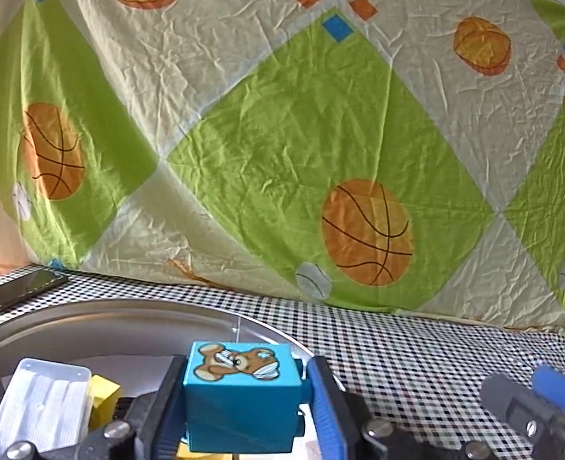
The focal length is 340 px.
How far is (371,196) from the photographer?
0.48m

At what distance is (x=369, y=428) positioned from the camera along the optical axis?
0.07m

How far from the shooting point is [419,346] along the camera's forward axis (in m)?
0.43

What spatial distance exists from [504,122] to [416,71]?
18.5cm

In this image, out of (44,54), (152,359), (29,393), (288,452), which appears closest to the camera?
(288,452)

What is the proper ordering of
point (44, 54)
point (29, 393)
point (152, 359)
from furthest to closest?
point (44, 54) > point (152, 359) > point (29, 393)

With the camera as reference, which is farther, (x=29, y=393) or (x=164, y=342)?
(x=164, y=342)

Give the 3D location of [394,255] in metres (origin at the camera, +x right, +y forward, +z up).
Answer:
(0.173, 0.502, -0.035)

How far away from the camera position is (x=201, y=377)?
0.10 meters

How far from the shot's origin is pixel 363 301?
52.8 centimetres

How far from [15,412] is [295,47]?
51.8 cm

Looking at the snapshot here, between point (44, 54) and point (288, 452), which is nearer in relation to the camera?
point (288, 452)

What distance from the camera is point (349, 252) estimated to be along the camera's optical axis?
49.7 cm

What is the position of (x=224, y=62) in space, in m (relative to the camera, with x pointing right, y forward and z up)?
(-0.076, 0.442, 0.245)

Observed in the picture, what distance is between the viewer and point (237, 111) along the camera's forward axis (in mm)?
456

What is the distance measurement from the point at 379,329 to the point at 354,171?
0.23m

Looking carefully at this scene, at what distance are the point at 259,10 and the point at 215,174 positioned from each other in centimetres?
26.7

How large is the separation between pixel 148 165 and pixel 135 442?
0.47 m

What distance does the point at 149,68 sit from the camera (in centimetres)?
43.5

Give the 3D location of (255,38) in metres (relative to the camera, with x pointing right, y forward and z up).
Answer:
(-0.032, 0.438, 0.284)

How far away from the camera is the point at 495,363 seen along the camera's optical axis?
0.40m

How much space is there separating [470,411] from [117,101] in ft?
2.04

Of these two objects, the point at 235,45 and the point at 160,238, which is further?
the point at 160,238
